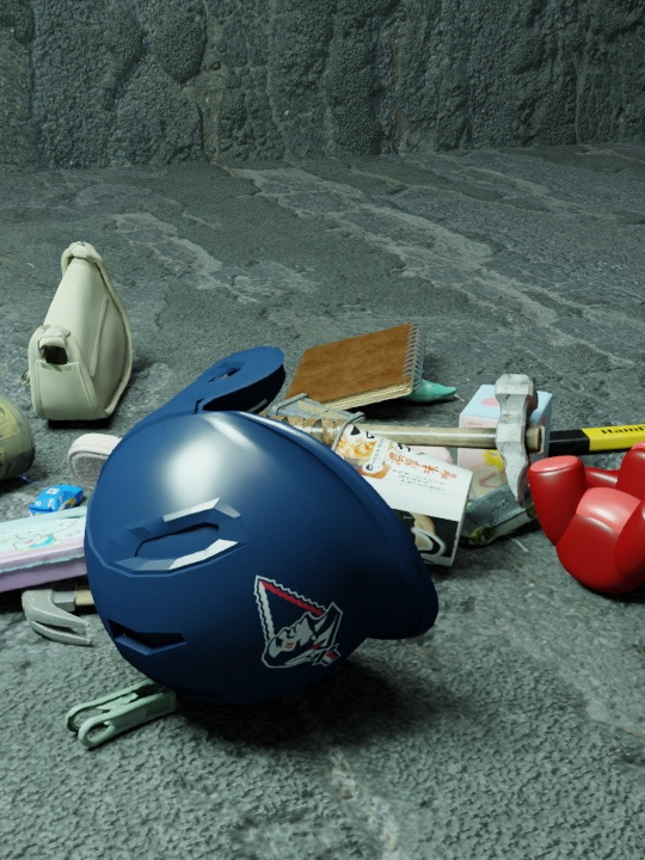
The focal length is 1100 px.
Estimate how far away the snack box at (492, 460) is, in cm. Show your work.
Edges: (483, 384), (483, 496)
Actual size ≈ 11.5 cm
Size in the image = 496 − 384 = 112 px
Depth = focal length × actual size ÷ size in the image = 1100 × 11.5 ÷ 112 = 112.9 cm
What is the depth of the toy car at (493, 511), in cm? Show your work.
Edges: (461, 539), (532, 502)
Actual size ≈ 7.7 cm
Size in the image = √((532 − 461)² + (539 − 502)²) = 80 px
Depth = focal length × actual size ÷ size in the image = 1100 × 7.7 ÷ 80 = 105.9 cm
